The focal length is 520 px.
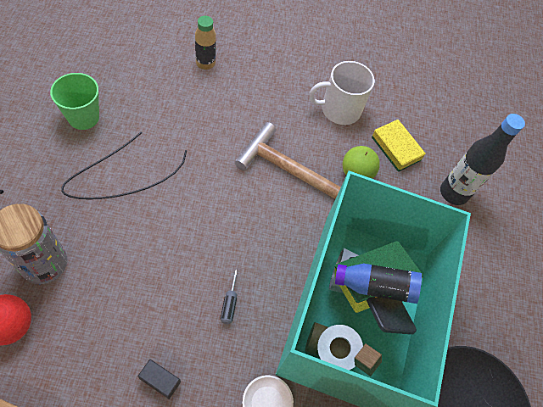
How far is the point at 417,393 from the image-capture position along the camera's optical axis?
74.4 centimetres

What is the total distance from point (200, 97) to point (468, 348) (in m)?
0.69

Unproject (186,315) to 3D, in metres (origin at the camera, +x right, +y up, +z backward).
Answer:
(-0.140, -0.185, -0.856)

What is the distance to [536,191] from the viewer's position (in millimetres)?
1051

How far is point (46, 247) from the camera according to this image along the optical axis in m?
0.77

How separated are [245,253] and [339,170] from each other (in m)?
0.26

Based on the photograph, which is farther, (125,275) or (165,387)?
(125,275)

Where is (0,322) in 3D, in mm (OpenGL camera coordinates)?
(-393, -173, -755)

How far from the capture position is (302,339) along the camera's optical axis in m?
0.86

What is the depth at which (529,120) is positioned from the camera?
1.14 meters

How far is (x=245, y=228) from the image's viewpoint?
94.2cm

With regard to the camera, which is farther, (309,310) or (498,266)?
(498,266)

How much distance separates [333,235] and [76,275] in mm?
451

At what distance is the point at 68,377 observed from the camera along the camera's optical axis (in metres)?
0.79

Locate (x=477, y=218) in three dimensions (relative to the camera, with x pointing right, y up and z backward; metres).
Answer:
(0.398, -0.029, -1.005)

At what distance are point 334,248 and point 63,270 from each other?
46.6 centimetres

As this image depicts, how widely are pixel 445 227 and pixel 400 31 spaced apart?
0.57 meters

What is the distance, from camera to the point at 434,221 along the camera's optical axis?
2.798ft

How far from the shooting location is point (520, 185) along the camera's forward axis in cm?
105.3

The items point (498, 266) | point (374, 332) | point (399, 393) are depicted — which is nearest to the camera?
point (399, 393)

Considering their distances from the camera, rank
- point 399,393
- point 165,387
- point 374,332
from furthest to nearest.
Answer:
point 374,332, point 165,387, point 399,393

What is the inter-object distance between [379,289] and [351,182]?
18.5 cm
